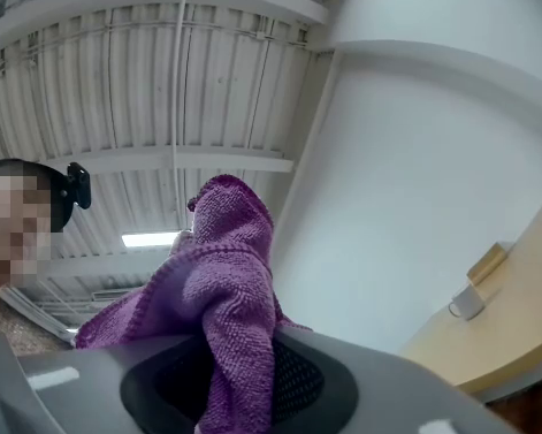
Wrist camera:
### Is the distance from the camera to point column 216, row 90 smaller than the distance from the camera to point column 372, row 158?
No

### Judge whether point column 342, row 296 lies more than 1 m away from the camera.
Yes

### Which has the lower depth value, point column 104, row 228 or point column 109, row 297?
Point column 104, row 228

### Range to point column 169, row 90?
1.31 m

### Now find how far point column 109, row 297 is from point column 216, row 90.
4.02 m

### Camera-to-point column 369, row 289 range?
1.29 m

